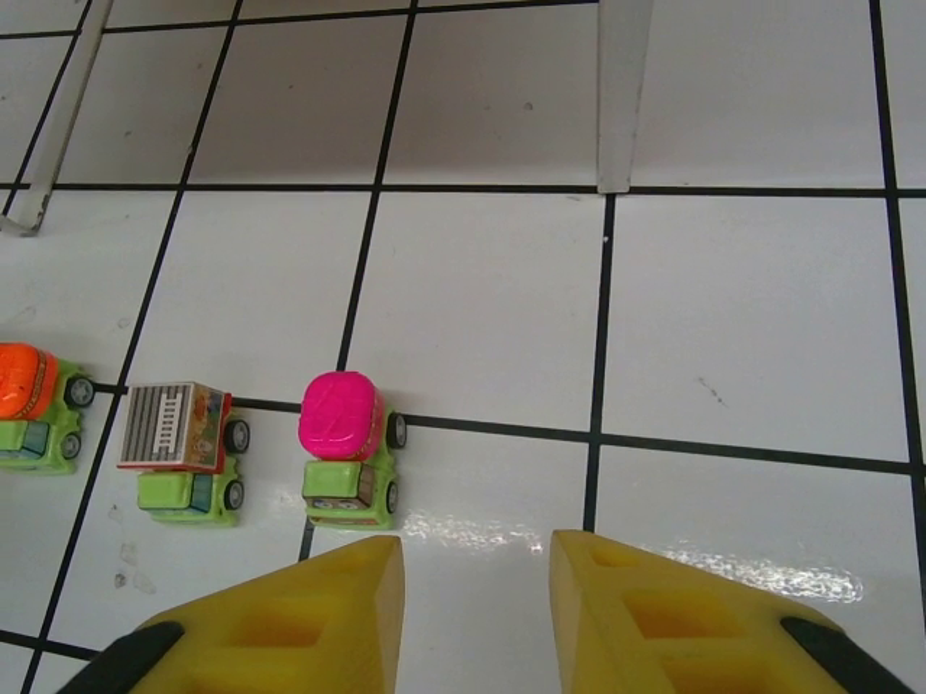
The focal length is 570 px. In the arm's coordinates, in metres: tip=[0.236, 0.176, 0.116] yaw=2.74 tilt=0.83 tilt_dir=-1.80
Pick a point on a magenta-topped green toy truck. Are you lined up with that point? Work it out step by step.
Magenta-topped green toy truck: at (349, 427)
Going straight down, the gripper lands at: (536, 563)
Offset right in the image ≈ -0.055 m
Offset up in the image ≈ 0.042 m
Image right, in the arm's axes = (cos(yaw), sin(yaw)) = (cos(2.74), sin(2.74)) = (-0.920, 0.391)
Image up, in the arm's axes = (-sin(yaw), cos(yaw)) = (-0.391, -0.920)
Move = offset right × image right + offset up × image up = -0.055 × (-0.920, 0.391) + 0.042 × (-0.391, -0.920) = (0.034, -0.060) m
Goal = tip + move = (0.236, 0.176) + (0.034, -0.060) = (0.270, 0.116) m
Length of the move = √(0.034² + (-0.060)²) = 0.069 m
Lined up (within 0.02 m)? 0.069 ≥ 0.02, so no
